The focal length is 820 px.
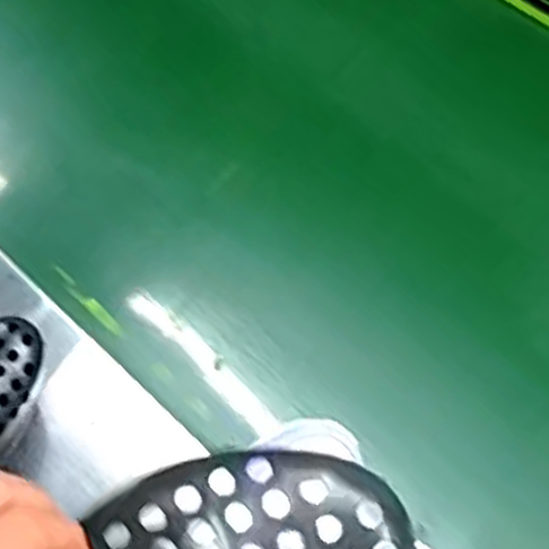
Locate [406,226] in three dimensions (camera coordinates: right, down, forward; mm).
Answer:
(120, -47, 802)

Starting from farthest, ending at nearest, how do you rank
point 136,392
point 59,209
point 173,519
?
point 59,209 > point 136,392 > point 173,519

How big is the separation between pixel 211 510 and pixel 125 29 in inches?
23.03

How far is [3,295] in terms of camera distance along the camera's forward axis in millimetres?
681

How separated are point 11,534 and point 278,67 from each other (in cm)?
58.6

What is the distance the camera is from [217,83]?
79.4cm

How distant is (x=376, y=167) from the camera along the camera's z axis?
0.804m

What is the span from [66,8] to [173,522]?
637mm

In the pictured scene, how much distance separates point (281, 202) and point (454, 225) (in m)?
0.159

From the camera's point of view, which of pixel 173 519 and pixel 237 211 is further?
pixel 237 211

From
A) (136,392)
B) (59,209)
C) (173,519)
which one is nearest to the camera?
(173,519)

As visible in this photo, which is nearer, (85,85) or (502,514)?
(502,514)

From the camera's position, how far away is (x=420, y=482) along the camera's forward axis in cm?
72.7

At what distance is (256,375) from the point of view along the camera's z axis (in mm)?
753

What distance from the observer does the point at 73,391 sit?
0.665 m

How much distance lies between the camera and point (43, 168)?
0.772m

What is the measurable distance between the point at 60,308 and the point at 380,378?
28.8 cm

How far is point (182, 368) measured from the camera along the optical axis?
0.691m

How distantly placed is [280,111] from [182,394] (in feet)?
0.946

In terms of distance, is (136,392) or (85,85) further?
(85,85)

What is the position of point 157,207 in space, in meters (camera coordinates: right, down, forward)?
(-0.111, -0.064, 0.778)

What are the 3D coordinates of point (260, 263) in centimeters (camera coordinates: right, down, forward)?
(-1.5, -1.1, 78.3)

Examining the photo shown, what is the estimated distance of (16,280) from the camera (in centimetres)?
68.7
